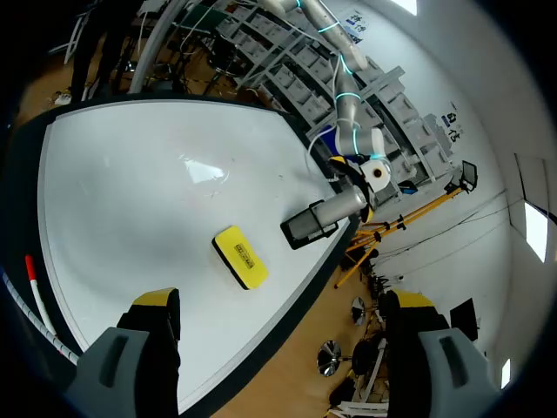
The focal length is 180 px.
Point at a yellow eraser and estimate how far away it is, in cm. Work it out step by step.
Position in the image: (235, 250)
Opposite edges: (222, 232), (259, 285)
Size in the image = √((259 − 222)² + (285 − 232)²) = 65 px
Real size ≈ 11.0 cm
Depth = focal length × real size / size in the image = 180 × 11.0 / 65 = 30.5 cm
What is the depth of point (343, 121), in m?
0.585
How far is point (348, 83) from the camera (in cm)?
53.2
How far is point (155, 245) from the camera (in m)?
0.224
